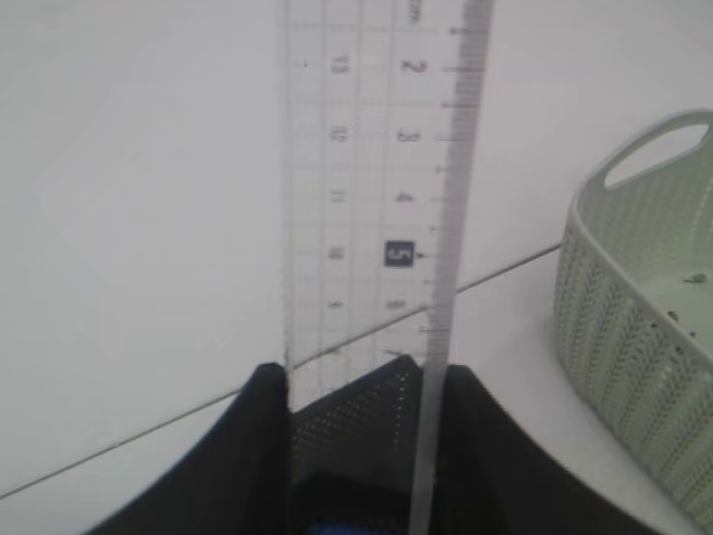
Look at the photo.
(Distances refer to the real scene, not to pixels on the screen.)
### Now find how far the spot at (268, 153) is from the spot at (46, 461).
22.5 cm

### depth check: the spot at (480, 131) vs the spot at (46, 461), which is farther
the spot at (480, 131)

### Say the depth of the spot at (197, 271).
32.6 cm

### Check: the spot at (466, 444) nearer than 5 cm to camera?
nope

